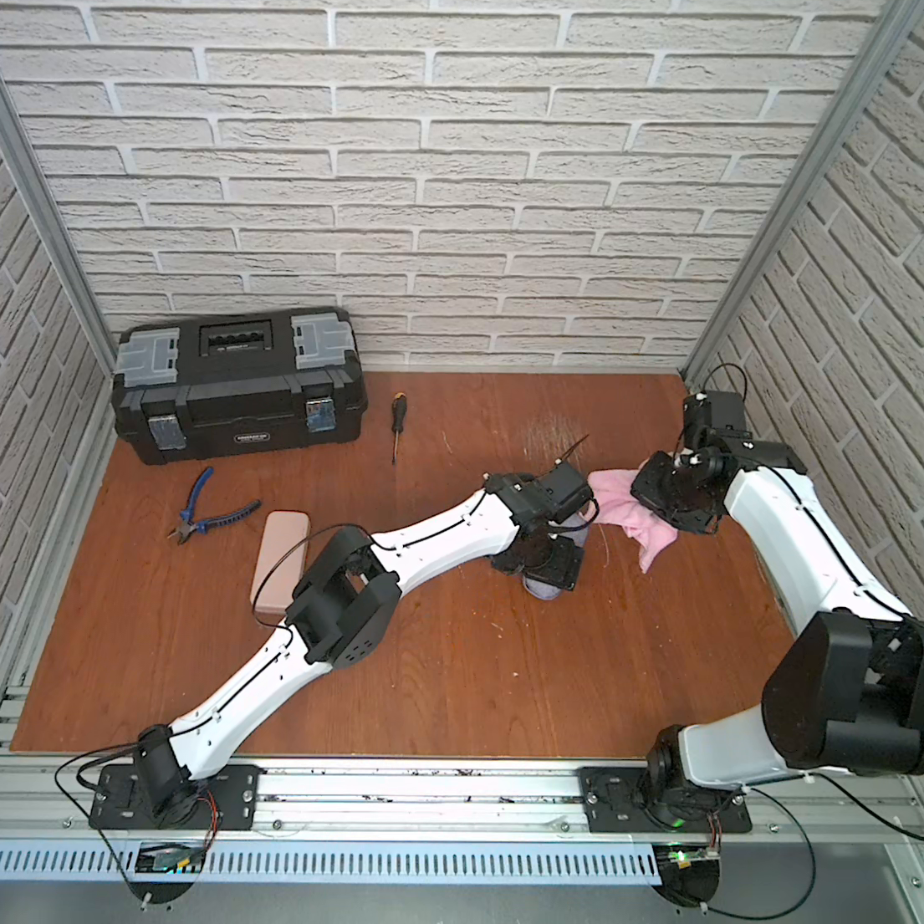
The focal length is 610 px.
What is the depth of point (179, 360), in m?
1.001
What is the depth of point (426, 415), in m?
1.160
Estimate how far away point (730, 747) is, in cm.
58.0
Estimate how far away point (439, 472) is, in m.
1.071
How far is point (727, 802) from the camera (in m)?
0.681
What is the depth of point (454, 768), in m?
0.790
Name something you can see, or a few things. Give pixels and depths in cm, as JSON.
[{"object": "blue handled pliers", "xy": [188, 525], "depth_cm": 98.4}, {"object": "black plastic toolbox", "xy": [288, 380], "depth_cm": 97.4}, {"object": "black handled screwdriver", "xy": [397, 412], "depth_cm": 114.2}]
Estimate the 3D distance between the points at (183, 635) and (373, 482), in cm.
38.7
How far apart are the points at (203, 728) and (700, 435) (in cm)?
63.1
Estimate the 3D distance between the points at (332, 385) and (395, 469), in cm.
20.5
